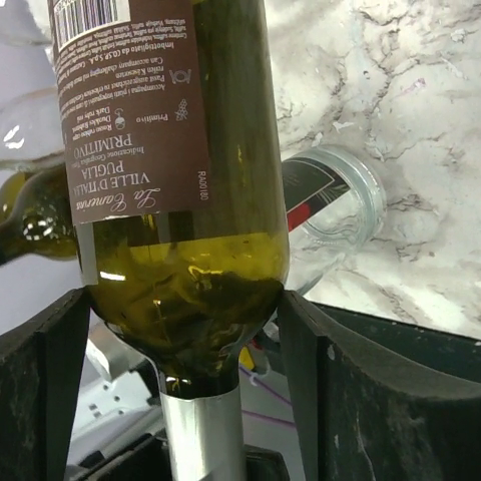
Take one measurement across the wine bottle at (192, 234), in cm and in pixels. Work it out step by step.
True size ≈ 6.5 cm
Endpoints: (79, 247), (285, 224)
Apparent size = √((285 − 79)² + (247 − 224)²) = 207 px
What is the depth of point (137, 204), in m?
0.123
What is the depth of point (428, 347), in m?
0.362
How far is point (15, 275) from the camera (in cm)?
70.5
